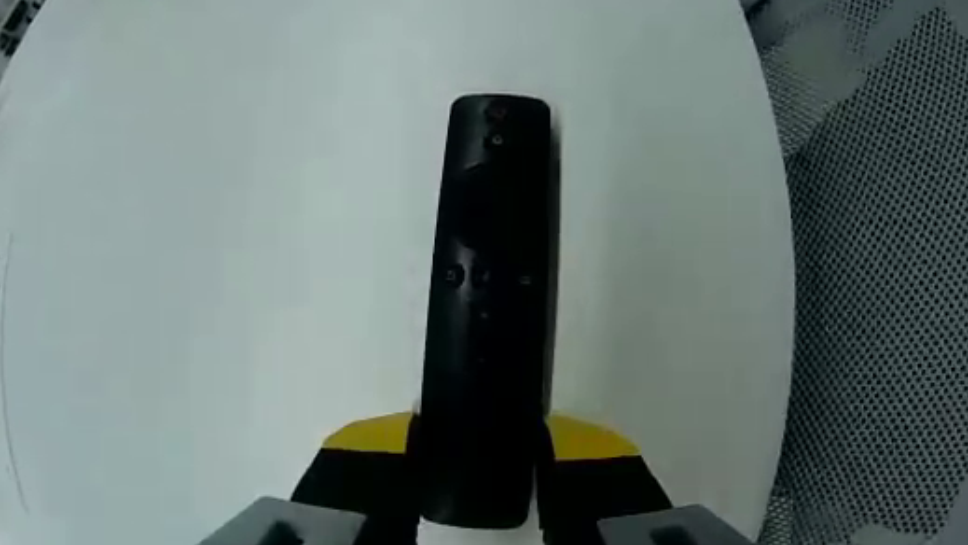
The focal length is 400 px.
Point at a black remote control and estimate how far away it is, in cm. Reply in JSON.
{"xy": [476, 430], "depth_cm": 10.0}
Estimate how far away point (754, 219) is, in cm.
13.8
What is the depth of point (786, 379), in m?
0.119
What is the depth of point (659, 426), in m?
0.119
